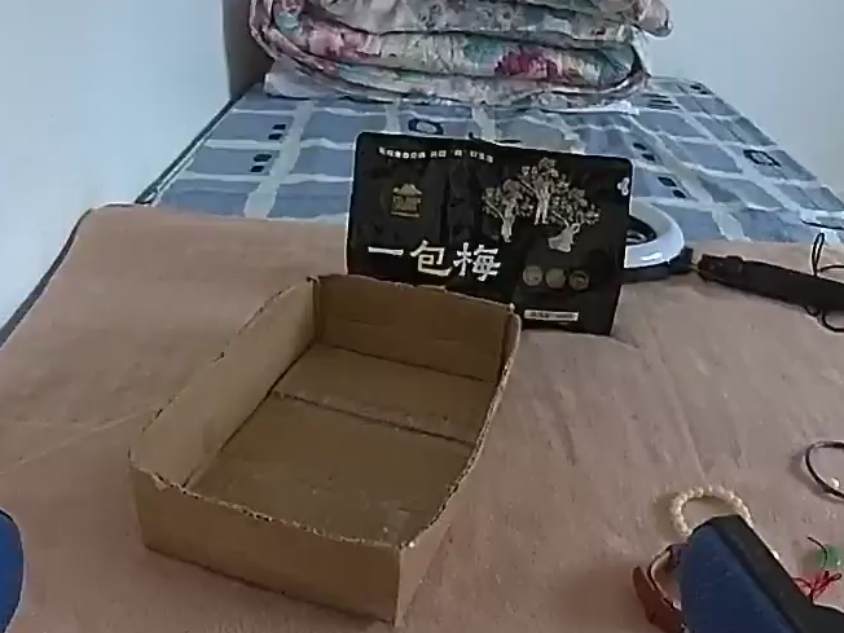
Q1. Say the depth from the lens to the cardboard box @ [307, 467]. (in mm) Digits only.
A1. 497

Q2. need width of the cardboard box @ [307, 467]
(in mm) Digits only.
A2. 185

